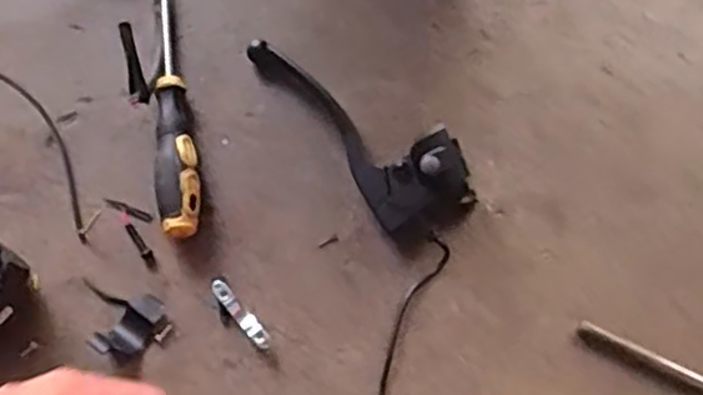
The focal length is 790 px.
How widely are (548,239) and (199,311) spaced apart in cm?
23.0

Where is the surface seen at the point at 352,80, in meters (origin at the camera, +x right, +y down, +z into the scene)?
(0.001, -0.083, 0.557)

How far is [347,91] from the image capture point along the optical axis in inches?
21.86

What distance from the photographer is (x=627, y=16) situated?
58.0 cm

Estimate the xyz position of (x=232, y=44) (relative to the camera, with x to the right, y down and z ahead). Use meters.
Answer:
(-0.086, -0.111, 0.565)

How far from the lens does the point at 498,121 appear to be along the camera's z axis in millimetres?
549

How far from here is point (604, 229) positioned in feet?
1.708

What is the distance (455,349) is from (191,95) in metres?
0.250

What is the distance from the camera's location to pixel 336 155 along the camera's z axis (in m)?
0.537

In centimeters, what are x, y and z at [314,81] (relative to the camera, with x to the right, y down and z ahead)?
(-2.6, -8.1, 55.1)

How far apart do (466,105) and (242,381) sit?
0.787 feet

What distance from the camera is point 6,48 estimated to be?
55.9 cm

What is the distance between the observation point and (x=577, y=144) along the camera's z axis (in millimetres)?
545

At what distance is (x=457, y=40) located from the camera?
0.568m

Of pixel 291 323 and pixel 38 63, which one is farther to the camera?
pixel 38 63

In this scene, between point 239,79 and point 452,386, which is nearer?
point 452,386

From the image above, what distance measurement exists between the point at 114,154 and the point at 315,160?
0.456 ft

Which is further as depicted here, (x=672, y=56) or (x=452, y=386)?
(x=672, y=56)

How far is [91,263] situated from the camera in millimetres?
509

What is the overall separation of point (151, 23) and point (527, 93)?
10.81 inches

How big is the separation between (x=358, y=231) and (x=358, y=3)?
17.7 centimetres
